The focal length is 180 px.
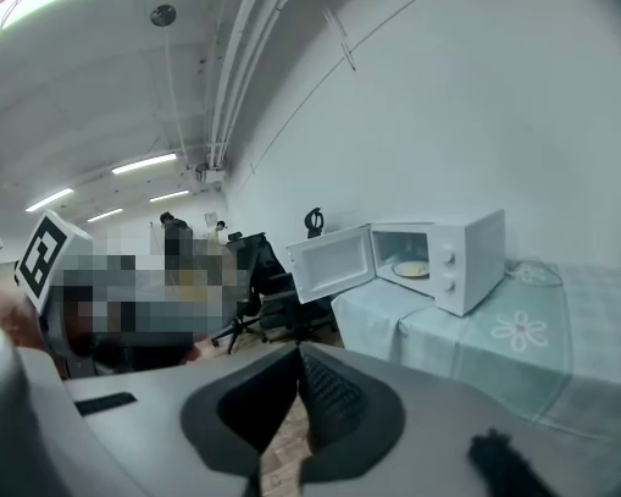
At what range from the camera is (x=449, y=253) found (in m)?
0.396

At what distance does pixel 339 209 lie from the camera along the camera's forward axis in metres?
1.469

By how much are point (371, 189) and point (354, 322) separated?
0.872 metres

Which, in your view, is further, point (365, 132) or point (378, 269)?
point (365, 132)

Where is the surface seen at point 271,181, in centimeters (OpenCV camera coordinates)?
(-51.6, -89.9, 234.3)

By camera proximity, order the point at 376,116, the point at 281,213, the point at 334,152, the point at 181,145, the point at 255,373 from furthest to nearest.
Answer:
1. the point at 181,145
2. the point at 281,213
3. the point at 334,152
4. the point at 376,116
5. the point at 255,373

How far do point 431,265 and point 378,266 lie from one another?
30.5cm

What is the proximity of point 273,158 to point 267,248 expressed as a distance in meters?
1.157

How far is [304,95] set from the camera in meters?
1.362

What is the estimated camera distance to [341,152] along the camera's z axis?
1.272 metres

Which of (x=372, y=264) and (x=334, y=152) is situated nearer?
(x=372, y=264)

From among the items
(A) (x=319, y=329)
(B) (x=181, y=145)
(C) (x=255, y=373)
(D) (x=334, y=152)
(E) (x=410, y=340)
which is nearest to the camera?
(C) (x=255, y=373)

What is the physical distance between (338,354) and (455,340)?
44.3 centimetres

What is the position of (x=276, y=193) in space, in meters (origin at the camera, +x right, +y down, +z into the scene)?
(-0.441, -0.717, 2.316)

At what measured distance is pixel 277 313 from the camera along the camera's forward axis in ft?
4.171

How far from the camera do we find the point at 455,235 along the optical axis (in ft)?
1.242

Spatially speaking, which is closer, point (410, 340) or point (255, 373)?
point (255, 373)

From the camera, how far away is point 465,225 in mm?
359

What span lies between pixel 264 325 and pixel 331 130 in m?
1.554

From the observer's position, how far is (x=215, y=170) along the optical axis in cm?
385.7

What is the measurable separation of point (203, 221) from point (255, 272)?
4.113 m

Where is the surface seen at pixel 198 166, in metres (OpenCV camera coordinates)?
(-2.601, -1.924, 3.668)

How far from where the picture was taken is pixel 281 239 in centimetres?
254.2
